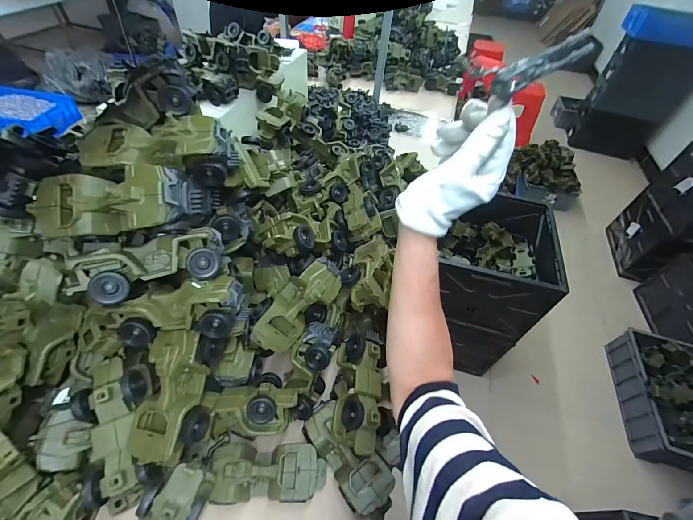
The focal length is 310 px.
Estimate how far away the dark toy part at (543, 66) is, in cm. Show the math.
Edge pixels: (490, 94), (592, 33)
Real size ≈ 8.6 cm
Size in the image = √((592 - 490)² + (94 - 33)²) = 119 px
Distance = focal length · real size / size in the image = 310 · 8.6 / 119 = 22.4 cm
